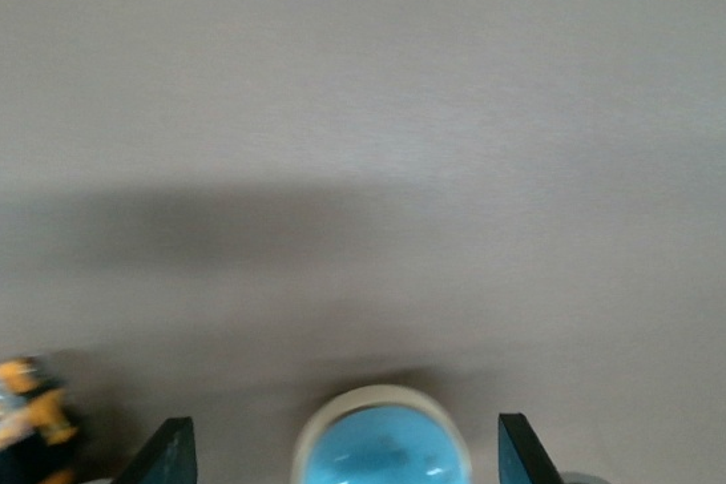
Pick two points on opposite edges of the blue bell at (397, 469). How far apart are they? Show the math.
Physical size ~ 6.7 cm
Edge pixels: (291, 469), (471, 469)
Size in the image = 471 - 291 = 180 px
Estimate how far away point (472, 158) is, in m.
0.190
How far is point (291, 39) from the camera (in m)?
0.179
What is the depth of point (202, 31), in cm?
17.6
